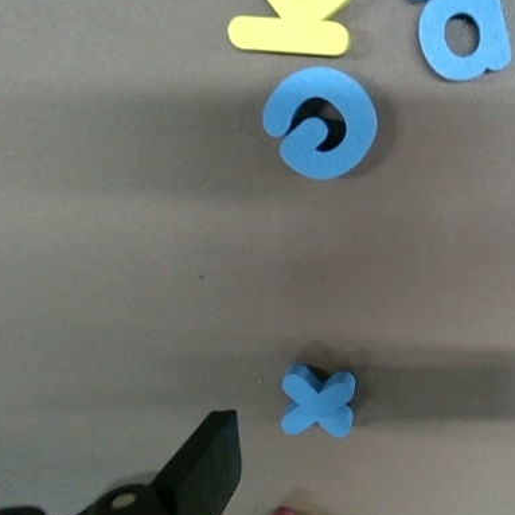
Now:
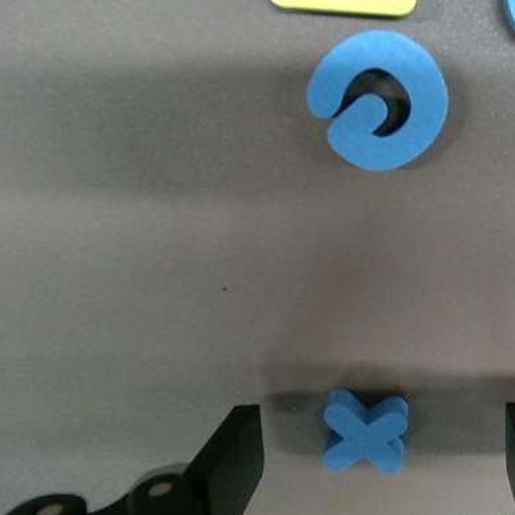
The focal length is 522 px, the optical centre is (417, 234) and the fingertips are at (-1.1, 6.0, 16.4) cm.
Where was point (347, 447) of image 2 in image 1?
[302, 412]
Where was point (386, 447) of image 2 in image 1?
[336, 413]
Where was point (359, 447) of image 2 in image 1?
[313, 413]
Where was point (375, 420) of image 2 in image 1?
[325, 390]
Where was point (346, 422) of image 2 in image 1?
[301, 391]
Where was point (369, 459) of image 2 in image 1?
[321, 423]
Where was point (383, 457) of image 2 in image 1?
[333, 422]
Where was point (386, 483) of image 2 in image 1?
[338, 445]
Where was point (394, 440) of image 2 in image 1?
[342, 407]
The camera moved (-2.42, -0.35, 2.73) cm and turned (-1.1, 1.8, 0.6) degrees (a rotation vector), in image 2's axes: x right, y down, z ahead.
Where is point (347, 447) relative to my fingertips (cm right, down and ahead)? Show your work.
Match in image 1: (302, 412)
Lens distortion: small
With the camera's turn undone = (302, 412) rotated by (1.1, -1.8, -0.6) degrees = (287, 403)
Shift in x = 287 - 347 = -60 px
Pixels from centre = 287 - 417 = -130 px
Depth = (focal length · move right - pixels from centre · move ahead) / shift = (522 · (-2.42) - (-130) · 2.73) / (-60) = (-1263.24 - (-354.9)) / (-60) = -908.34 / (-60) = 15.1 cm
Right of the camera = (x - centre x) · depth / focal length = (347 - 417) · 15.1 / 522 = -2.0 cm
Down from the camera = (y - centre y) · depth / focal length = (447 - 234) · 15.1 / 522 = 6.2 cm
Offset = (right, down, depth) - fingertips = (-2.0, 6.2, 15.1) - (-1.1, 6.0, 16.4) = (-0.9, 0.2, -1.3) cm
Between the fingers? yes
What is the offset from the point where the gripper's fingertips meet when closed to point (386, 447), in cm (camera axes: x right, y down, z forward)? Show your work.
Match in image 1: (336, 413)
Lens distortion: small
With the camera's turn undone = (336, 413) rotated by (1.1, -1.8, -0.6) degrees = (322, 404)
Shift in x = 322 - 386 = -64 px
Pixels from centre = 322 - 417 = -95 px
Depth = (focal length · move right - pixels from centre · move ahead) / shift = (522 · (-2.42) - (-95) · 2.73) / (-64) = (-1263.24 - (-259.35)) / (-64) = -1003.89 / (-64) = 15.7 cm
Right of the camera = (x - centre x) · depth / focal length = (386 - 417) · 15.7 / 522 = -0.9 cm
Down from the camera = (y - centre y) · depth / focal length = (447 - 234) · 15.7 / 522 = 6.4 cm
Offset = (right, down, depth) - fingertips = (-0.9, 6.4, 15.7) - (-1.1, 6.0, 16.4) = (0.2, 0.4, -0.7) cm
Between the fingers? yes
